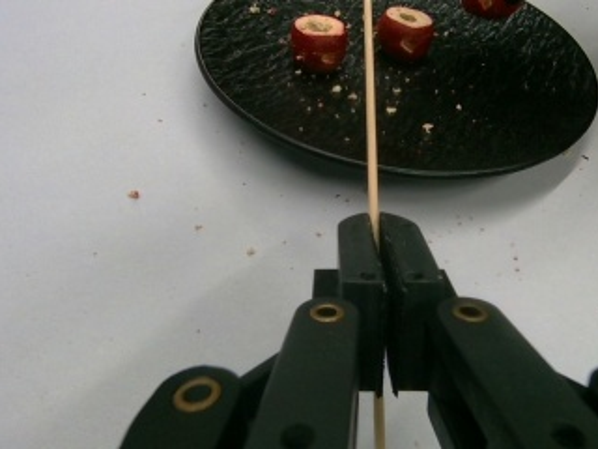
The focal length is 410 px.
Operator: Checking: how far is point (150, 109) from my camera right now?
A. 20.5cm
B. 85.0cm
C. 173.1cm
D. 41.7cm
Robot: A.
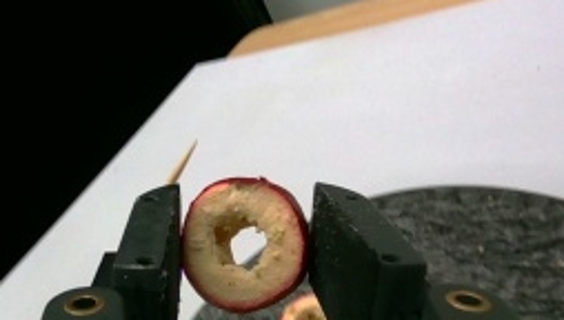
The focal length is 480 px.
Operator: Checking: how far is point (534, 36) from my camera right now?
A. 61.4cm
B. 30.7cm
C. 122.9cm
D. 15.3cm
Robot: B.
